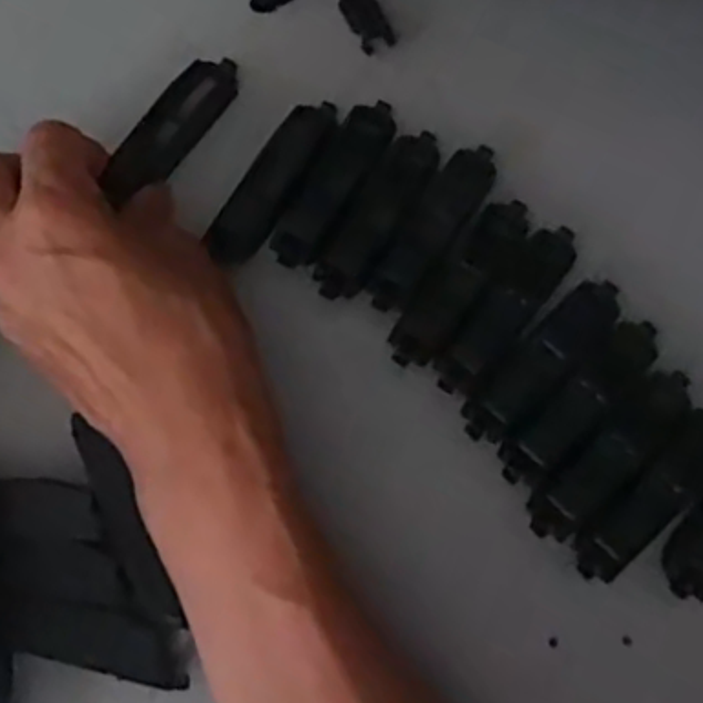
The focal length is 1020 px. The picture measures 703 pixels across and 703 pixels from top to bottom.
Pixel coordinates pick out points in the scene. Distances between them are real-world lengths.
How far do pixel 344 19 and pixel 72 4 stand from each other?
11.1 cm

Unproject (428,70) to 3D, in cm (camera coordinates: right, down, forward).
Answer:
(3.0, -11.0, 39.6)

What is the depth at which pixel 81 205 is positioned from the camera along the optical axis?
11.87 inches

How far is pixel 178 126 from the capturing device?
375mm

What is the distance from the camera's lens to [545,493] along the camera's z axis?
0.35 metres

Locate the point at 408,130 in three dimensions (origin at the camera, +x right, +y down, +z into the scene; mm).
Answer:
(21, -84, 385)

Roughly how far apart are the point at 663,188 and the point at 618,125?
31 mm

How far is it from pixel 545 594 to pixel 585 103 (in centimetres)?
18.4

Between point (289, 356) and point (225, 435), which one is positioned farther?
point (289, 356)

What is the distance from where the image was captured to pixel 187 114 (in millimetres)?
377

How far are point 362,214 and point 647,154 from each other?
0.12 meters

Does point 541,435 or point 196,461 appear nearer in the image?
point 196,461

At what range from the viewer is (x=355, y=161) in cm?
37.6

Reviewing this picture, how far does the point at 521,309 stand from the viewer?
36.5 centimetres

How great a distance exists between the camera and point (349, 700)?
0.29m

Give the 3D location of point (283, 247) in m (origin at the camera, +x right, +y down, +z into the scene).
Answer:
(-0.024, -0.037, 0.362)

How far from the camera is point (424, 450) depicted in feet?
1.17

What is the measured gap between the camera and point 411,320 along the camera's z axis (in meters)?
0.36

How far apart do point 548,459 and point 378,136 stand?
0.13 metres

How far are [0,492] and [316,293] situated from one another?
0.12 metres

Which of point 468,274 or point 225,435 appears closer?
point 225,435
